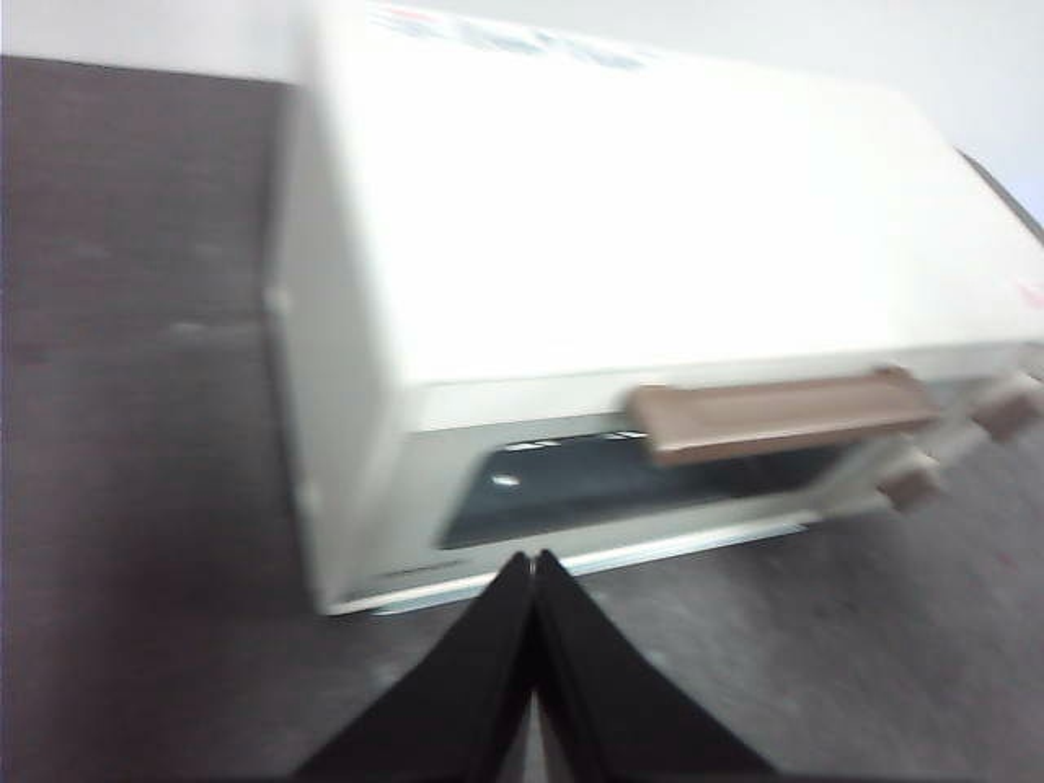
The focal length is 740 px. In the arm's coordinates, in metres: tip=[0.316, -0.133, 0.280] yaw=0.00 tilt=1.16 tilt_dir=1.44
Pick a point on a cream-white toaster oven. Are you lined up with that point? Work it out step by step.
Cream-white toaster oven: pixel (651, 294)
Spot straight below the gripper: below the picture
Error right in the picture ~ 0.054 m
Error up in the picture ~ 0.142 m
Picture right, in the arm's axes = (cos(yaw), sin(yaw)) = (cos(0.00), sin(0.00)) = (1.000, 0.000)
Picture up, in the arm's axes = (-sin(yaw), cos(yaw)) = (0.000, 1.000)
Move = error right * picture right + error up * picture up = 0.054 * (1.000, 0.000) + 0.142 * (0.000, 1.000) = (0.054, 0.142) m
New position = tip + move = (0.316, -0.133) + (0.054, 0.142) = (0.370, 0.009) m
Length of the move = sqrt(0.054**2 + 0.142**2) = 0.152 m
Lined up (within 0.02 m)? 0.152 >= 0.02, so no
